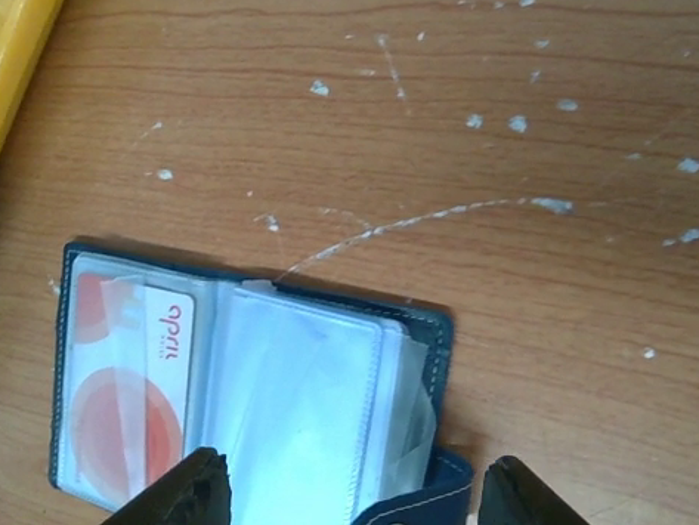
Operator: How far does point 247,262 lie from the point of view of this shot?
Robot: That's 0.202 m.
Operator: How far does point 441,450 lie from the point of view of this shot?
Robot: That's 0.176 m.
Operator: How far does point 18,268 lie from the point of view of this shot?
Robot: That's 0.248 m.
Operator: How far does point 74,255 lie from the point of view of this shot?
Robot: That's 0.224 m.
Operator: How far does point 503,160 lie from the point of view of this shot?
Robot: That's 0.166 m.
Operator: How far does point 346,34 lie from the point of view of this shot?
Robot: That's 0.184 m.
